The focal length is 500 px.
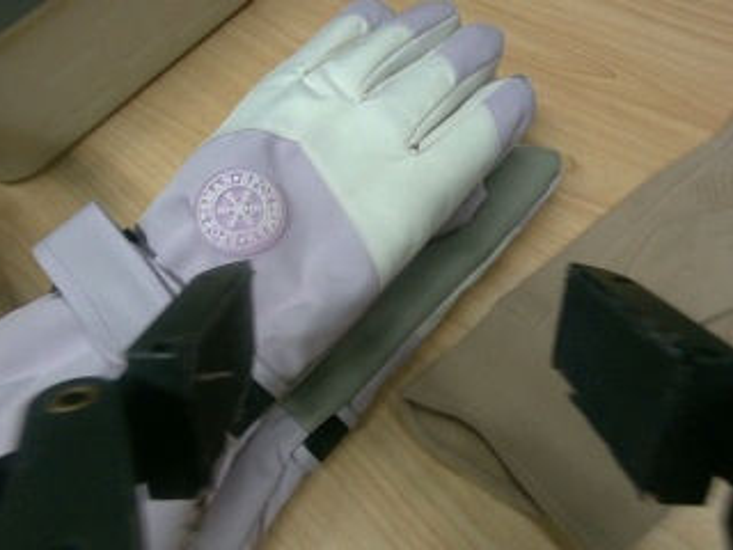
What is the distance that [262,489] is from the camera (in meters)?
0.18

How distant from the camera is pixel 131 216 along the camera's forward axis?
266 mm

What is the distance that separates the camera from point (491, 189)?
0.722ft

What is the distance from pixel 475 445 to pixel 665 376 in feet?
0.40

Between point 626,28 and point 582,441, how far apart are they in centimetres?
22.6

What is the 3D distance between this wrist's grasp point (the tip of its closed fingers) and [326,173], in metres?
0.07

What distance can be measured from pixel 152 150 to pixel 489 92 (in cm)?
19.8

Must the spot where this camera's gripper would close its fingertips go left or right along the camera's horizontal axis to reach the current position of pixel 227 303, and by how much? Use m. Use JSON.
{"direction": "left", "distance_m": 0.030}

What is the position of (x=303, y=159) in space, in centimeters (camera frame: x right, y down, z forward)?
(-2.1, -3.9, 16.8)

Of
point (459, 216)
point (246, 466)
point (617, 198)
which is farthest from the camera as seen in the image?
point (617, 198)

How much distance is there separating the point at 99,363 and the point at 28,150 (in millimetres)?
191

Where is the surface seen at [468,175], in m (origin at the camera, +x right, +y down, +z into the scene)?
(0.036, -0.036, 0.179)

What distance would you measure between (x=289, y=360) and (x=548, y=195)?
144 millimetres

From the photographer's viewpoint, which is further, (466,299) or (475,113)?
(466,299)

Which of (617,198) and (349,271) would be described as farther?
(617,198)

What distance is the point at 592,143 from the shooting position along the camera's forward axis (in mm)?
240

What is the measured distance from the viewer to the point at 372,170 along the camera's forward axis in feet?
0.56

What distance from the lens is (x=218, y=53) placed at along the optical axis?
32.2 cm

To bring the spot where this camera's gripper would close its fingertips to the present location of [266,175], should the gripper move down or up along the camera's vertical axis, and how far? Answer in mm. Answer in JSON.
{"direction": "up", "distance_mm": 39}

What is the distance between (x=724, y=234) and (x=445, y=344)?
0.12 meters

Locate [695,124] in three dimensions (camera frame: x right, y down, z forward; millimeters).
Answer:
(155, -71, 236)

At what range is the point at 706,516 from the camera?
0.530 feet

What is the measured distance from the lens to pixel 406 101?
178 mm

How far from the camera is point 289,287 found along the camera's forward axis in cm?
15.7

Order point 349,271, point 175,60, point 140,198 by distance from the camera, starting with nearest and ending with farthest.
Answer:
point 349,271, point 140,198, point 175,60

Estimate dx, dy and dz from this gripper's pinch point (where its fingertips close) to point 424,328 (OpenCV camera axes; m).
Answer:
(0.017, 0.015, 0.090)
